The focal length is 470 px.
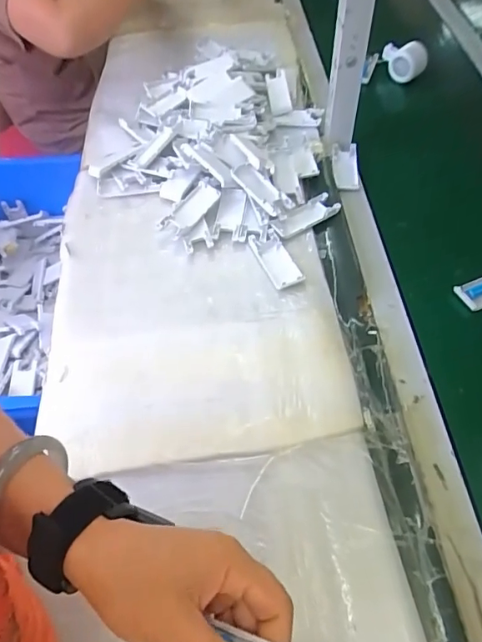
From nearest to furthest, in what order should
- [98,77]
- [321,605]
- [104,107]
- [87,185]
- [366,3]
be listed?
1. [321,605]
2. [366,3]
3. [87,185]
4. [104,107]
5. [98,77]

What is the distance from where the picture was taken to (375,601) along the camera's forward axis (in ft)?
1.377

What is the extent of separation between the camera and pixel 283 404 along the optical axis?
20.65 inches

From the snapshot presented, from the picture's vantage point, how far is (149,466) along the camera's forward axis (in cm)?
49.1

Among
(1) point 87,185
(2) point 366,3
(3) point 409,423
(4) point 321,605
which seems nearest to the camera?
(4) point 321,605

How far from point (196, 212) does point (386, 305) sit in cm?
30.1

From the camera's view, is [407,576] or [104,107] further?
[104,107]

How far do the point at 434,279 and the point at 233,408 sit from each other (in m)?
0.342

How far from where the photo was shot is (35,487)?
0.276 m

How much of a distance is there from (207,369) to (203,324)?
2.60 inches

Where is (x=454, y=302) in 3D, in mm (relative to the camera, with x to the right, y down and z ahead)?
(281, -25, 623)

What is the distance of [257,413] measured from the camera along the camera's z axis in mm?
519

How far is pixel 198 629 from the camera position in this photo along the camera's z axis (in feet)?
0.764

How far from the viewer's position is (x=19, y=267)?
969 millimetres

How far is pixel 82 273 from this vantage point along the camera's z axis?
65.6 centimetres

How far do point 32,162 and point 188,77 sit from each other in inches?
13.47

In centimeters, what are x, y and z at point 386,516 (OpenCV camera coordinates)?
(14.2, 19.1, 46.4)

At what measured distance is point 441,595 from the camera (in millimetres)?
425

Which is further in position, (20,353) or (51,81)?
(51,81)

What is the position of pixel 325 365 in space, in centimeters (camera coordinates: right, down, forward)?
(9.7, 5.1, 54.3)

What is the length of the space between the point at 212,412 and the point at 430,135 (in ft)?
2.994

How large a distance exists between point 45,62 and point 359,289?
2.639 feet

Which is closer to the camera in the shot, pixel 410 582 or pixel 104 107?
pixel 410 582
